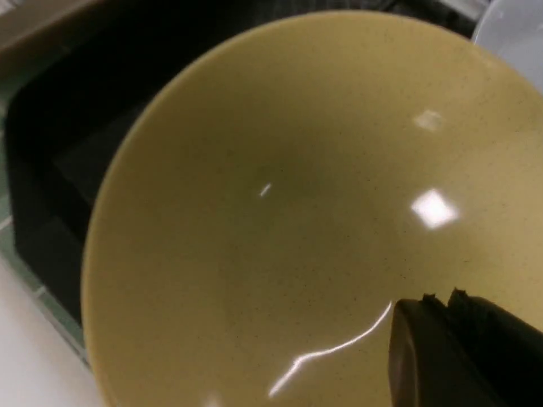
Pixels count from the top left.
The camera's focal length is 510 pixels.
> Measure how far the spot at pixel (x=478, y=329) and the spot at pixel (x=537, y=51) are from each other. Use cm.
28.7 centimeters.
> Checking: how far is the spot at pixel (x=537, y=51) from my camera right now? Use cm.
33.1 centimeters.
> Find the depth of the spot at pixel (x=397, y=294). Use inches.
9.2 inches.
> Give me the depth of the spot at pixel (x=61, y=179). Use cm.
27.7 centimeters.
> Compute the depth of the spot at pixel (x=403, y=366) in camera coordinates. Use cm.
10.9 centimeters.
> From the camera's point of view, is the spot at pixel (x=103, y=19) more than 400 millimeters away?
No.
